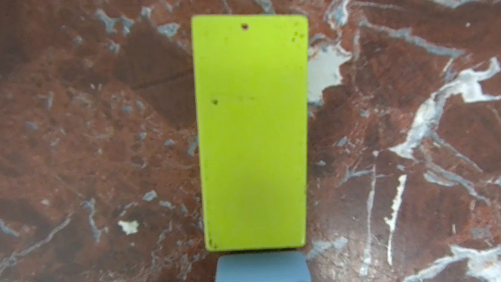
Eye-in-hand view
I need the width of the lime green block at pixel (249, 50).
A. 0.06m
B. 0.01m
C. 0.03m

C

